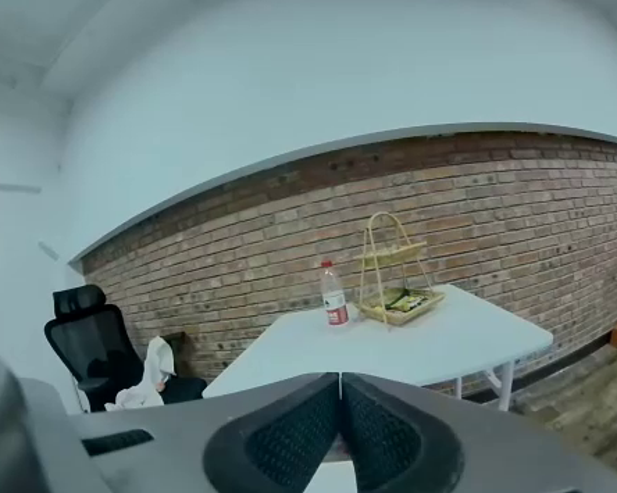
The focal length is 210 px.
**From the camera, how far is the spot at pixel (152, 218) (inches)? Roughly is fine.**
Maybe 47 inches.

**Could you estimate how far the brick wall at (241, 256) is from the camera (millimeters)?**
About 1042 millimeters from the camera.

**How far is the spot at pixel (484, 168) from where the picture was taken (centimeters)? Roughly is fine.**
Close to 76 centimeters.

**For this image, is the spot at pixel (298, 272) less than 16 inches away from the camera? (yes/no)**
No.

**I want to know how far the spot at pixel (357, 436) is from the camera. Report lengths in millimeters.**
Roughly 73 millimeters from the viewpoint.

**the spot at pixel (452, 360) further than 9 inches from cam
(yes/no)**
Yes.

